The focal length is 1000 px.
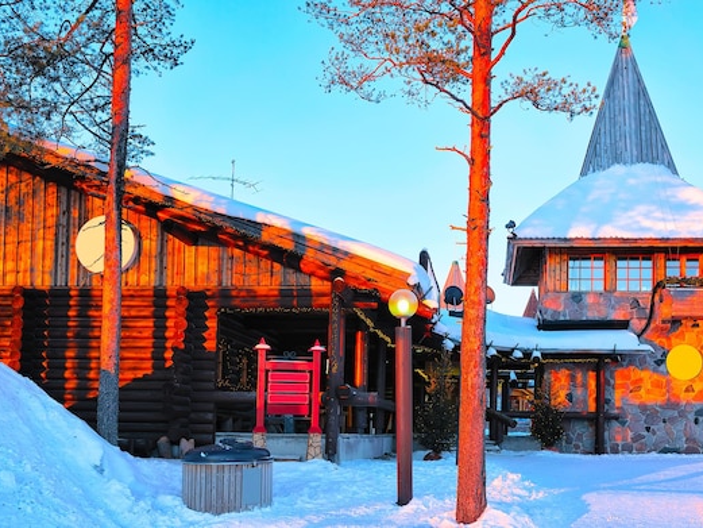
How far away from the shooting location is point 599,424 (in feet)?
82.9

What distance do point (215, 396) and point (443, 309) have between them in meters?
15.0

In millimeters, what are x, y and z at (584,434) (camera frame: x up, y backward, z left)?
(-4398, -25807, -6038)

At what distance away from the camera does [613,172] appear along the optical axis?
28.9 meters

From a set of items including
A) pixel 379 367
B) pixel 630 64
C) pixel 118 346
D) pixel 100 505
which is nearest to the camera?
pixel 100 505

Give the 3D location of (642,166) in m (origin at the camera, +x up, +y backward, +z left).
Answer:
(2.82, -28.93, -8.45)

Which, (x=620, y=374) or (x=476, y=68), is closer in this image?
(x=476, y=68)

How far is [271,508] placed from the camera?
437 inches

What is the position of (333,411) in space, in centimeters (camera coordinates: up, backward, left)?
(-249, -1693, 30)

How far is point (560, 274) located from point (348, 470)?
12.1m

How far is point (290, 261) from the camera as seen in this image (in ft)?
57.3

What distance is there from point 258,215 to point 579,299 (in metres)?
12.2

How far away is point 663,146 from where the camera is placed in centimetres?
2930

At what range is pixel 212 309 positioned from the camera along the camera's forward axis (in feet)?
59.7

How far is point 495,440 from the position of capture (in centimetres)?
2600

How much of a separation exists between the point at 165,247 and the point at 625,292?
13.3m

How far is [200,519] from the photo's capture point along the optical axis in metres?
10.3

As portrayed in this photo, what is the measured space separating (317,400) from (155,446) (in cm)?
345

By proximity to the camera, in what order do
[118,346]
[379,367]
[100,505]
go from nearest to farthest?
[100,505] < [118,346] < [379,367]

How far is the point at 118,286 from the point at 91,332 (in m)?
4.07

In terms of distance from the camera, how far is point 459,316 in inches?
1203

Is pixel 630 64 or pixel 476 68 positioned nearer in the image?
pixel 476 68

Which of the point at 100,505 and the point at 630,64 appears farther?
the point at 630,64
